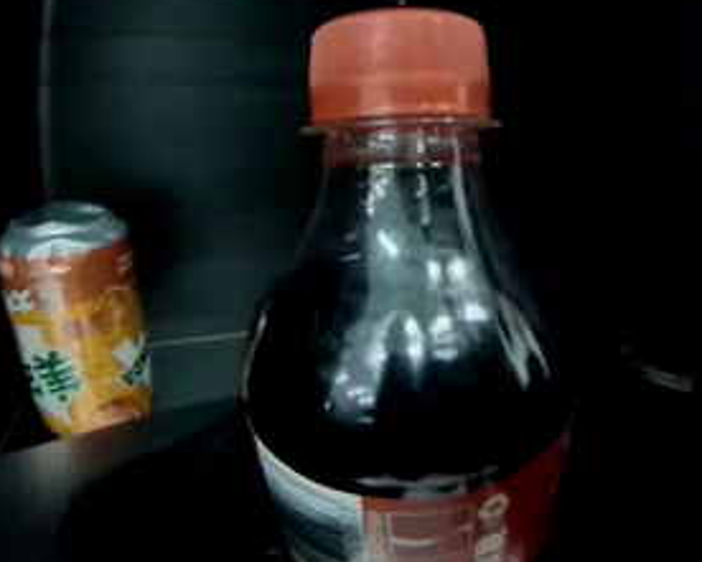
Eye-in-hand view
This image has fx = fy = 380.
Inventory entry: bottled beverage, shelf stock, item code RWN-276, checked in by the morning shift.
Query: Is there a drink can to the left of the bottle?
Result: Yes, there is.
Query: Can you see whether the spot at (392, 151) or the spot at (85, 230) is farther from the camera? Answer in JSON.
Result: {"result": "spot at (85, 230)"}
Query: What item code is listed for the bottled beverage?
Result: RWN-276
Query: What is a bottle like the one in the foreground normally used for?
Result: It is used for holding and carrying a drink.
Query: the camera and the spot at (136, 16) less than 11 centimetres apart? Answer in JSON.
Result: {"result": false}
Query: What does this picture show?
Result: A plastic bottle of dark liquid with a reddish cap stands in the foreground, with an orange and yellow drink can behind it on the left against a dark background.
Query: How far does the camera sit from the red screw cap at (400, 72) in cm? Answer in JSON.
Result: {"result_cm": 6.8}
